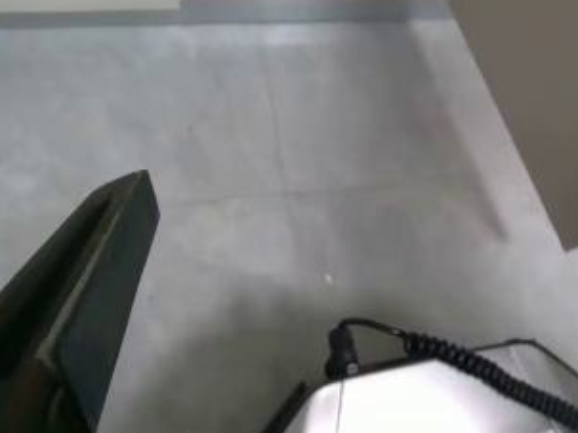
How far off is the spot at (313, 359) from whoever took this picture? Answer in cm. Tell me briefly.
The spot at (313, 359) is at a depth of 80.1 cm.
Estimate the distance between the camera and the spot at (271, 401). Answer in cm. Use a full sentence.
From where the picture was taken, the spot at (271, 401) is about 78.5 cm away.
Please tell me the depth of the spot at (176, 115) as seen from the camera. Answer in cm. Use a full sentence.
Measured from the camera, the spot at (176, 115) is 83.0 cm away.
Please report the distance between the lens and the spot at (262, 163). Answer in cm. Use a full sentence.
In this image, the depth of the spot at (262, 163) is roughly 84.3 cm.
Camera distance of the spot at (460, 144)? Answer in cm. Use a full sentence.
From the lens, the spot at (460, 144) is about 90.2 cm away.
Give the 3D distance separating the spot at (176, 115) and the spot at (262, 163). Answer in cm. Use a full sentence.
As the crow flies, the spot at (176, 115) to the spot at (262, 163) is 12.6 cm.
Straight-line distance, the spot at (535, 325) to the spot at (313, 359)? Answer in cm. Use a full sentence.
The distance separating the spot at (535, 325) and the spot at (313, 359) is roughly 33.2 cm.
